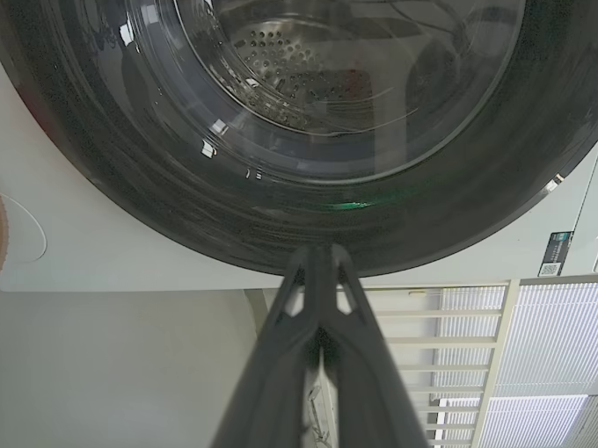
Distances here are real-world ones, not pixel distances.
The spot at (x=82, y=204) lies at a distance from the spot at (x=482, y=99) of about 15.9 in.
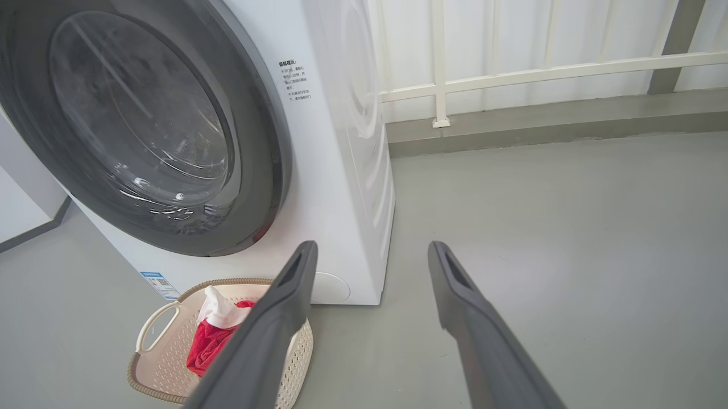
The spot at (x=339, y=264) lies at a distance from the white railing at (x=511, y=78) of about 41.5 in.
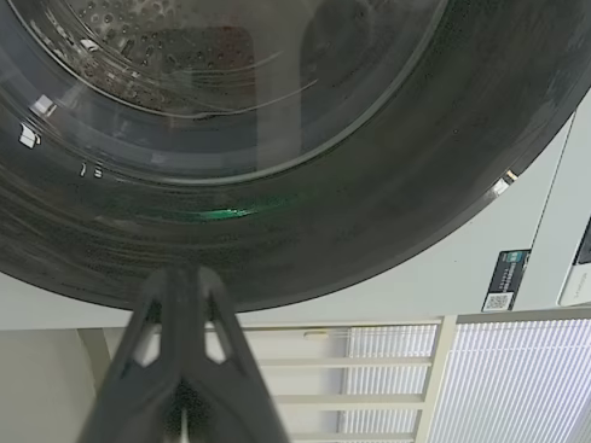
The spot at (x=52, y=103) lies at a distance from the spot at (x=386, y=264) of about 10.2 in.
